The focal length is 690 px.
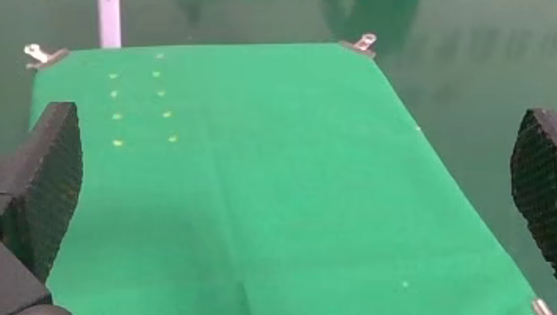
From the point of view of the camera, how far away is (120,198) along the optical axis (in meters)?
0.968

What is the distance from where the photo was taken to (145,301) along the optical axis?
2.713 ft

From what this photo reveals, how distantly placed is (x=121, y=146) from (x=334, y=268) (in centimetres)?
39.7

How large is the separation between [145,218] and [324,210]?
0.245 m

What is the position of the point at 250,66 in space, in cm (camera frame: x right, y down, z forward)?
(-5.3, -17.1, 126.5)

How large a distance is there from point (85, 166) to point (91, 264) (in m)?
0.198

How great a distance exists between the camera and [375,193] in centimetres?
99.6

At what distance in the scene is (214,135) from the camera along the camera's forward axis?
1.096 m

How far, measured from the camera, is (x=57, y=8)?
9.812ft

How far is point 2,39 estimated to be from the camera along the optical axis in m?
2.754

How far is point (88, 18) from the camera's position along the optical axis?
2937mm

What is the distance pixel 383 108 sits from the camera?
1.176 meters

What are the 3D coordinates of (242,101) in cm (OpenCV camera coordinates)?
(-6.3, -9.9, 117.5)

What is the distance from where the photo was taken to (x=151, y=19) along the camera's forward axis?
320.1 cm

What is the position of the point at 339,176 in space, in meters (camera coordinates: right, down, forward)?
(0.090, 0.026, 1.027)

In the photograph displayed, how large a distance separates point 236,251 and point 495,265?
329 mm
